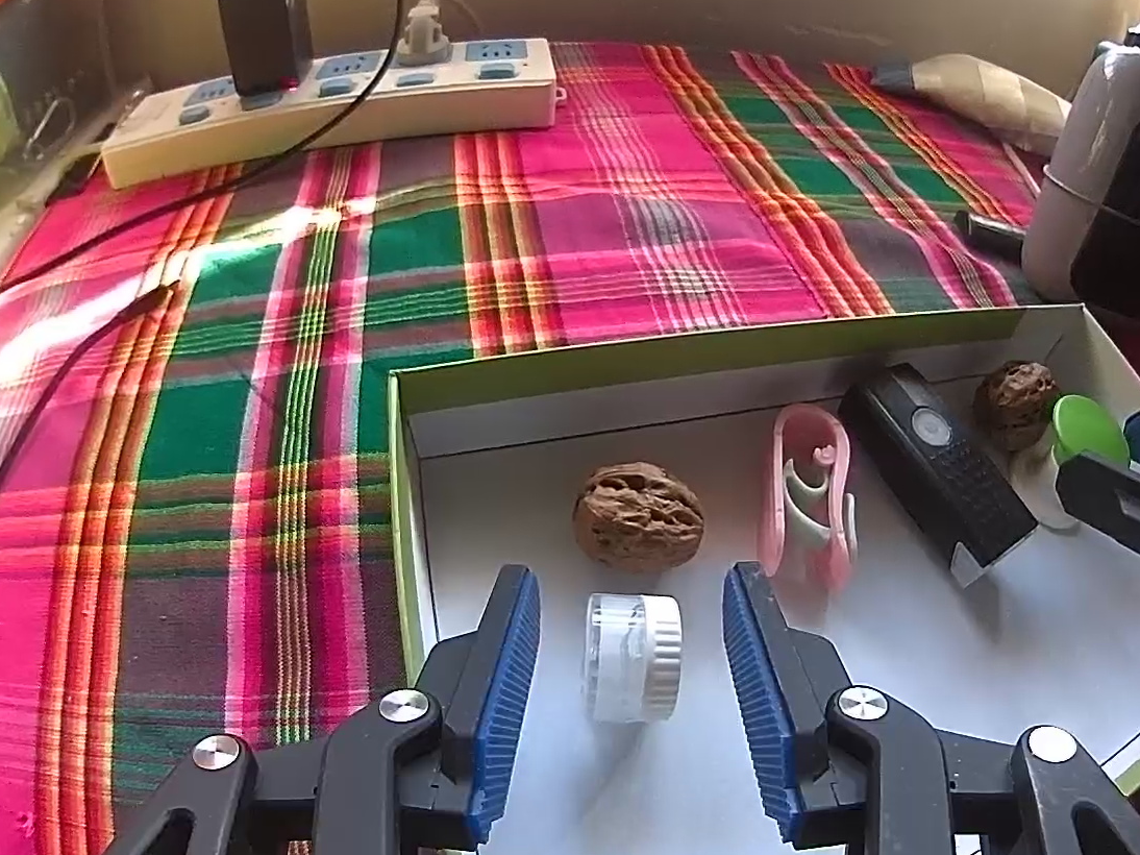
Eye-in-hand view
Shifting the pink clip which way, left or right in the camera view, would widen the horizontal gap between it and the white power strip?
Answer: right
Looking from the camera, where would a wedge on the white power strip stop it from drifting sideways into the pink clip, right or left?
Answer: right
